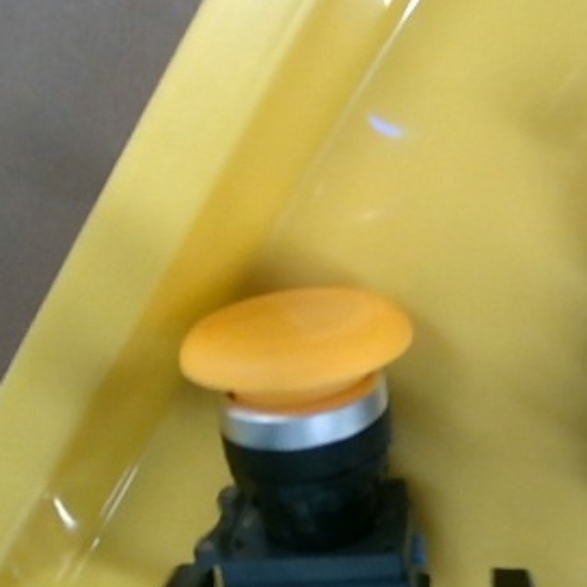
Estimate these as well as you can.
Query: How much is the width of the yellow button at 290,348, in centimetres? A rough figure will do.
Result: 4 centimetres
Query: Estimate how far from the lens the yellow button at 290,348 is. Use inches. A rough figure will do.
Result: 5 inches
